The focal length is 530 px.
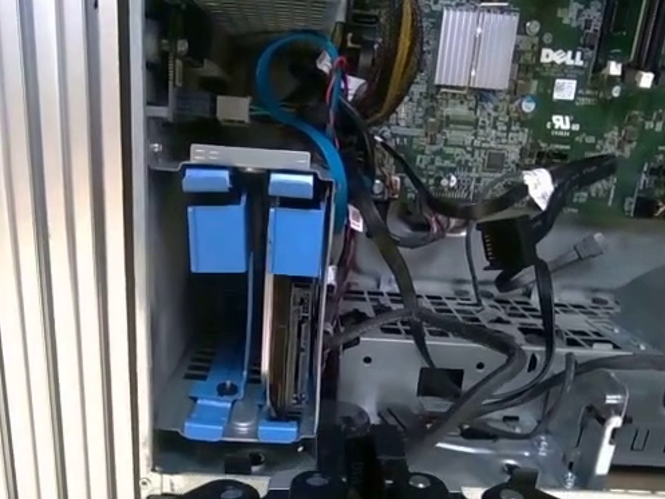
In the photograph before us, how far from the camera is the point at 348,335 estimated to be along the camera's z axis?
10.86 inches

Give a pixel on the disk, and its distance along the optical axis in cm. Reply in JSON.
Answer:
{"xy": [289, 335], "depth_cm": 21.7}

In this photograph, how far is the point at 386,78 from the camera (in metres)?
0.253

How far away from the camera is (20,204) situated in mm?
351

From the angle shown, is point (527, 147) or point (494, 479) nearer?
point (494, 479)

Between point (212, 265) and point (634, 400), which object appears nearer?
point (212, 265)

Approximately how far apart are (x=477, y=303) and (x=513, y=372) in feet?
0.226

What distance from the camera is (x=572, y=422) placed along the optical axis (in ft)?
0.836

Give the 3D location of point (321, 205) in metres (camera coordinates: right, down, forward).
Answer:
(-0.004, -0.017, 0.204)

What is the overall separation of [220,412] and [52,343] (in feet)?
0.696

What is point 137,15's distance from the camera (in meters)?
0.170

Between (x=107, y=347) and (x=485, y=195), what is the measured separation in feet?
0.937

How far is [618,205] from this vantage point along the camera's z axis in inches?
13.70

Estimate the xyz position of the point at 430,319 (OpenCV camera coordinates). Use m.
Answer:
(0.056, 0.040, 0.303)

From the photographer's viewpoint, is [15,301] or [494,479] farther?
[15,301]

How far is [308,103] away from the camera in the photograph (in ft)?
0.887

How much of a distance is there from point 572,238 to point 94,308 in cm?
33.5

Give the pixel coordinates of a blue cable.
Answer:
(264,78)

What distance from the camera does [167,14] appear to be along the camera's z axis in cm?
19.6
